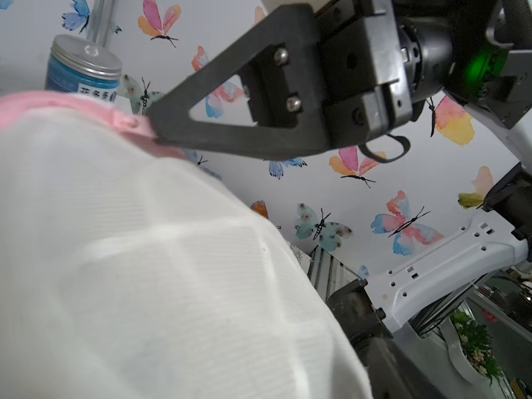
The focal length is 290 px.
- Please report the left/right offset of the blue jar seen at x=83, y=66 from the gripper. Reply in plain English.
- Close to 18.3 cm to the left.
- How far does the arm still need to advance before the fingertips are even with the blue jar seen at x=83, y=66? Reply in plain English.
- That'd be 24.0 cm.
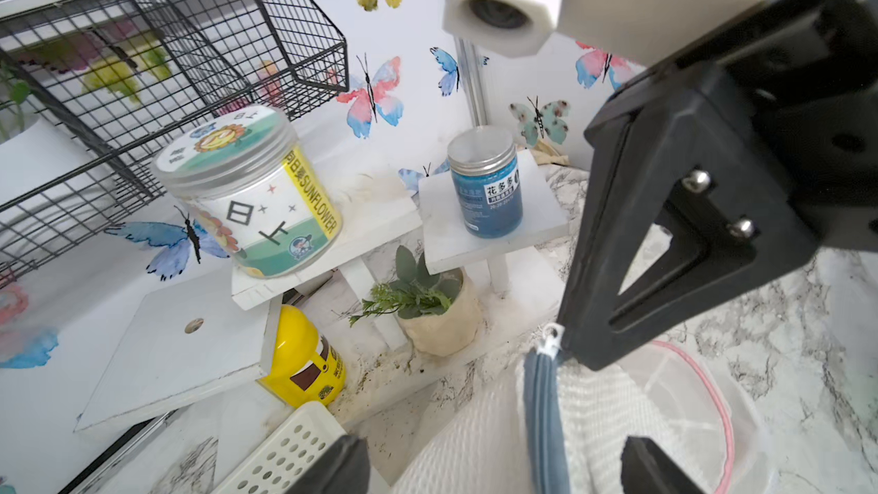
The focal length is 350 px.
- Please report the left/right offset of the jar seen at x=236, y=169 from the gripper. Reply in plain English.
- Close to 15.4 cm to the left.
- How far does the arm still need to advance before the fingertips are even with the white perforated basket seen at x=271, y=469? Reply in plain English.
- That'd be 15.6 cm.
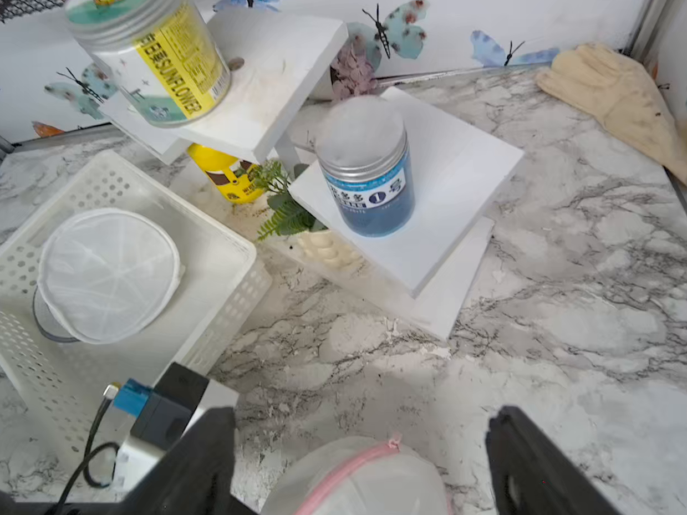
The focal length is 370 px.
- Please report the left/right offset of the blue jar seen at x=361, y=147 from the gripper. Reply in plain English.
- Close to 0.5 cm to the right.
- How far does the arm still need to advance before the fingertips are even with the small plant seen at x=291, y=220? Reply in plain English.
- That'd be 26.9 cm.
